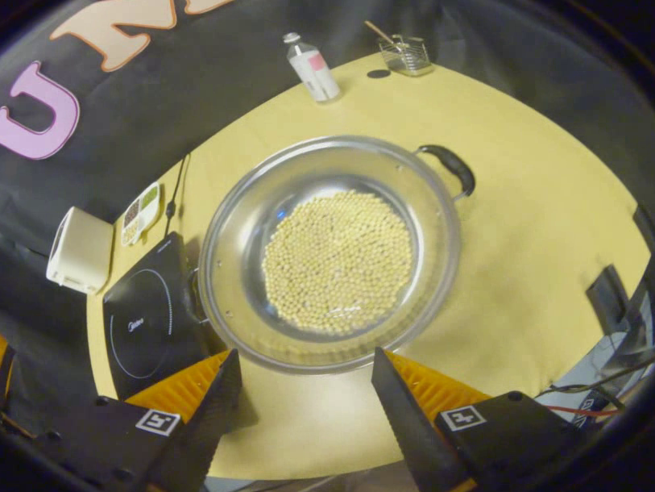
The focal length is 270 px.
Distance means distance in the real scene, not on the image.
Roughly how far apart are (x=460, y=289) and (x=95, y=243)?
30.57 inches

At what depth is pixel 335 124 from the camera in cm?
40.8

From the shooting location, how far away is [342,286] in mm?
280

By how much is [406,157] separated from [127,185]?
2.215 ft

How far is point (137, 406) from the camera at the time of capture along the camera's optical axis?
5.8cm

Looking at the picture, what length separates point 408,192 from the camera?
0.26 m

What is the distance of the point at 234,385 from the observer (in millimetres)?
116

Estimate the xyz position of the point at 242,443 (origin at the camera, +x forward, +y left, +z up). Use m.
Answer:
(0.227, 0.103, -0.291)

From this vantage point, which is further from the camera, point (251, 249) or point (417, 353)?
point (251, 249)

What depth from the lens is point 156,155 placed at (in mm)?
507

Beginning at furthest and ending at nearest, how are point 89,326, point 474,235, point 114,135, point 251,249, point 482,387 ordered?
point 89,326 → point 114,135 → point 251,249 → point 474,235 → point 482,387

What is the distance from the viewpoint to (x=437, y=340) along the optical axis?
0.733 feet

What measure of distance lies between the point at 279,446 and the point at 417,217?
1.114 ft

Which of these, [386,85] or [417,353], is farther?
[386,85]

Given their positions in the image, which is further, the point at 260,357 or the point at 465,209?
the point at 465,209

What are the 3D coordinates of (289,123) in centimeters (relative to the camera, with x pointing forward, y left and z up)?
(45.9, 7.0, 27.9)

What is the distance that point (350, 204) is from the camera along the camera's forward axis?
319 mm

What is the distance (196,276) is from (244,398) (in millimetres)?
204

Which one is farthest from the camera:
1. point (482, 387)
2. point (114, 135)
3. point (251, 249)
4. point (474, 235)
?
point (114, 135)

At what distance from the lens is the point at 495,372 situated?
18.5 cm

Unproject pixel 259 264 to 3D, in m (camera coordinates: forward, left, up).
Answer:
(0.325, 0.087, -0.027)

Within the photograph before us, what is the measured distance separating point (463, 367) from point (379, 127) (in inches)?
15.37

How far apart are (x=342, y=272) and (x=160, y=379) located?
290mm
